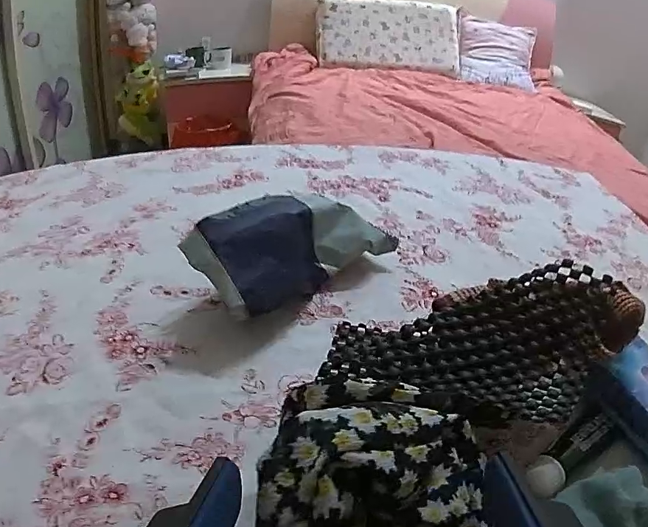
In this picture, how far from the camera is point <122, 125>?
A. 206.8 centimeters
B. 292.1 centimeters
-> A
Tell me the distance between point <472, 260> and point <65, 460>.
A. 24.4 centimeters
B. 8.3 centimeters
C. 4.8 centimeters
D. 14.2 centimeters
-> A
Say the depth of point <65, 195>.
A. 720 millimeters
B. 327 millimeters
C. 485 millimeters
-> B
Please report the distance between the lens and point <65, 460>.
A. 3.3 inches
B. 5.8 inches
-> B
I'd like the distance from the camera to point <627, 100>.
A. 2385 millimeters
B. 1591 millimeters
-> A
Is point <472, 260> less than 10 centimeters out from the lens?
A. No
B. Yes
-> A
